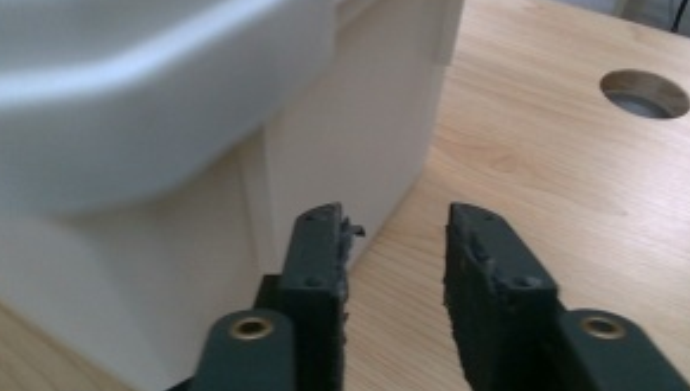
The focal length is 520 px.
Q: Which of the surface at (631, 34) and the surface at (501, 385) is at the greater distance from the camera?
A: The farther one is the surface at (631, 34).
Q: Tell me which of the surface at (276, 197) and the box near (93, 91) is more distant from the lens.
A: The surface at (276, 197) is further.
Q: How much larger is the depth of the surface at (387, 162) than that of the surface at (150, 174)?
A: The surface at (387, 162) is 11.9 centimeters farther back.
